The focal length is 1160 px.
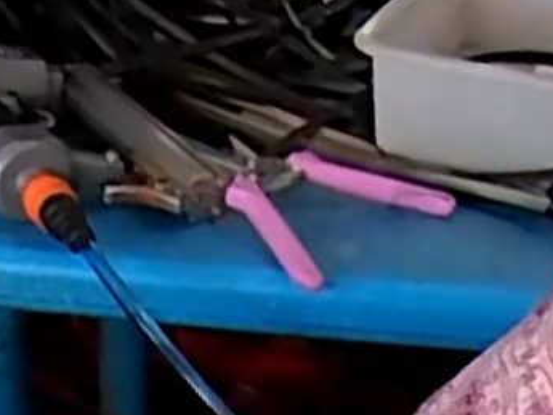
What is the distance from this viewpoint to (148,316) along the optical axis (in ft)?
2.094

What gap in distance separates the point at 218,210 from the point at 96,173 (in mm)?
76

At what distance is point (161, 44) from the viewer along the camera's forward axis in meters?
0.873

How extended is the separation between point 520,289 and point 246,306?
0.154 metres

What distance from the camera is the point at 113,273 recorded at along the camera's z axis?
636mm

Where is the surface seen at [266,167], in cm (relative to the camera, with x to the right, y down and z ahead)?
(-0.6, -2.4, 70.0)

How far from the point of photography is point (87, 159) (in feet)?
2.223

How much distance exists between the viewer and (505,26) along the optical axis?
949 millimetres

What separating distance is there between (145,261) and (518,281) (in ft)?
0.681

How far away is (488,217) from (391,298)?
10.4 centimetres

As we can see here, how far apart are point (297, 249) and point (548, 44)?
410mm

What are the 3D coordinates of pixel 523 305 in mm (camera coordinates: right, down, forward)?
(135, 54, 659)

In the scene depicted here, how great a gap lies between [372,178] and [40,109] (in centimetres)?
23.8

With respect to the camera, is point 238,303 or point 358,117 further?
point 358,117

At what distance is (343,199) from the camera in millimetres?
720

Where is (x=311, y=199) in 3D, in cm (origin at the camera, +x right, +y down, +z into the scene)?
(2.1, -0.5, 71.5)

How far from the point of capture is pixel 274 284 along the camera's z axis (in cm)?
62.3

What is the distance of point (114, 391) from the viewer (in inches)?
50.04

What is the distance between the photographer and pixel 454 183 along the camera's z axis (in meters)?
0.721
